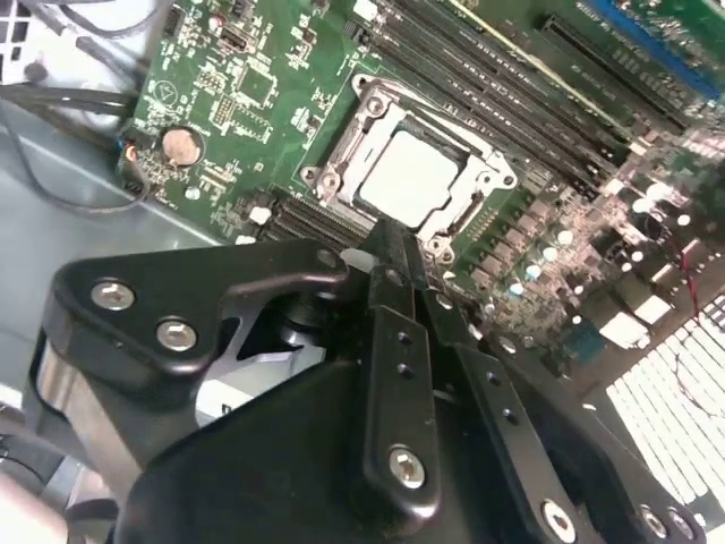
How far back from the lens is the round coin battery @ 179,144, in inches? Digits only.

9.6

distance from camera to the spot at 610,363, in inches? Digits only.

10.7

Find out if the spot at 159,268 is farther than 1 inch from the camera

Yes.

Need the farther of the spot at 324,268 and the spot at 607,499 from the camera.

spot at 324,268

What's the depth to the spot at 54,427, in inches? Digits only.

3.0

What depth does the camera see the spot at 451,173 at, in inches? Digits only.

9.4

